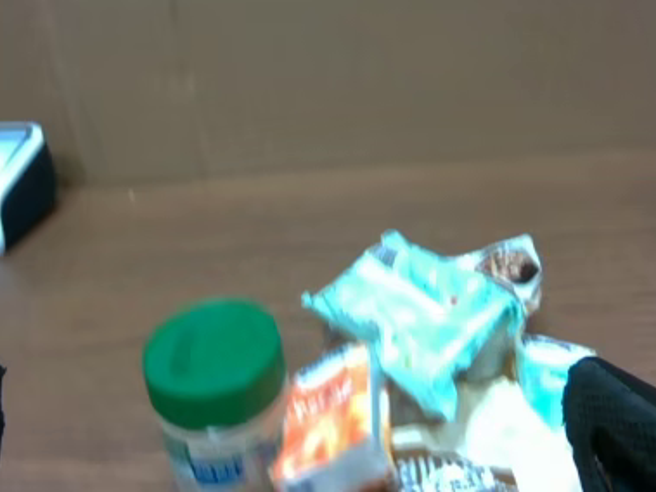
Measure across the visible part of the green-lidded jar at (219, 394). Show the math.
True span ≈ 5.9 cm
Endpoints: (149, 398), (282, 392)
Span in the image = sqrt((282 - 149)^2 + (398 - 392)^2) = 133 px
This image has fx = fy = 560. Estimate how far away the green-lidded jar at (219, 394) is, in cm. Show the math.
Distance from the camera = focal length * true span / span in the image = 560 * 5.9 / 133 = 24.8 cm
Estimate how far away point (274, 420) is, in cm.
25.6
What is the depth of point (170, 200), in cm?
60.1
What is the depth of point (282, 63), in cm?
58.8
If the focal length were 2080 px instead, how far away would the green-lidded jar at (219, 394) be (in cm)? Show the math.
Distance from the camera = focal length * true span / span in the image = 2080 * 5.9 / 133 = 92.3 cm
